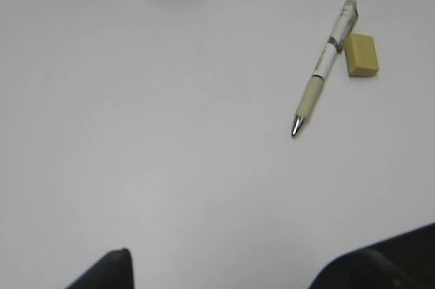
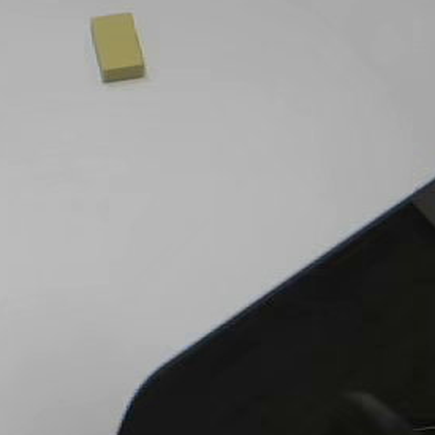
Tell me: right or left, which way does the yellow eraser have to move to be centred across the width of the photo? right
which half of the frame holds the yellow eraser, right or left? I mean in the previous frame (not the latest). right
